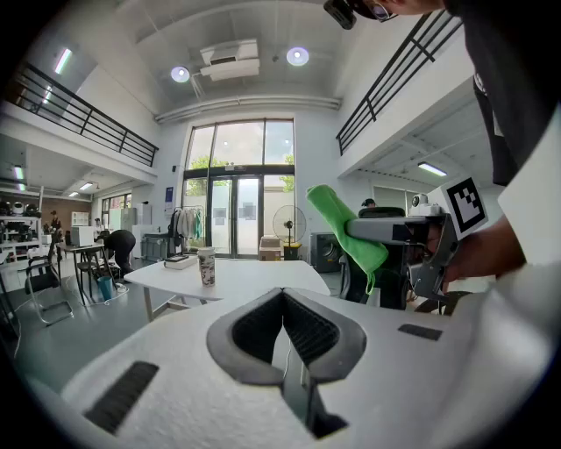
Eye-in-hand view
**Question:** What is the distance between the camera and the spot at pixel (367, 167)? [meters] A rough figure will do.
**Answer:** 3.2 m

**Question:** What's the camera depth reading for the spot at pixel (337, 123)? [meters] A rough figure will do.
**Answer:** 3.6 m

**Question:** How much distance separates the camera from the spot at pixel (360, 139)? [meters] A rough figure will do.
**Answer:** 2.3 m

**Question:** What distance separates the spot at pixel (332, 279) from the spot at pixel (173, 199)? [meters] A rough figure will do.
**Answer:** 4.9 m

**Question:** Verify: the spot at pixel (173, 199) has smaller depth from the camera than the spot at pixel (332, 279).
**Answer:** no

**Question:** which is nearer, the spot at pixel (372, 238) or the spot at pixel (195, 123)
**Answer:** the spot at pixel (372, 238)

